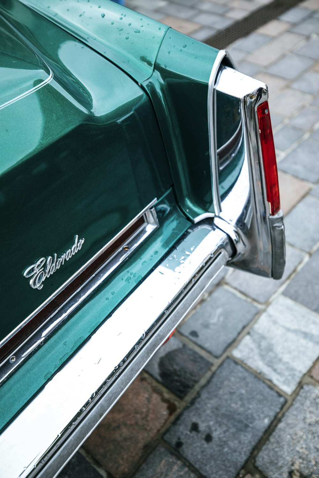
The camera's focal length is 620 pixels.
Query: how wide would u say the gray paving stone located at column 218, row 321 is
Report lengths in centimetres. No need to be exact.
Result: 17 centimeters
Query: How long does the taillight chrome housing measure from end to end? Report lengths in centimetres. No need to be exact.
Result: 45 centimeters
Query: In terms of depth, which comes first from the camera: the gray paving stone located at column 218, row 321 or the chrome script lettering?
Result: the chrome script lettering
